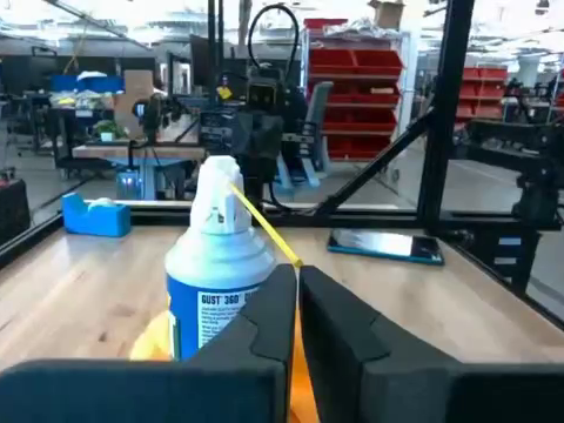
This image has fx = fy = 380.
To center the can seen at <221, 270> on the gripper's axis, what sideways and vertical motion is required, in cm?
3.2 centimeters to the left; 4.5 centimeters down
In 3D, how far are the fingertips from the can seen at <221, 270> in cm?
10.5 centimeters
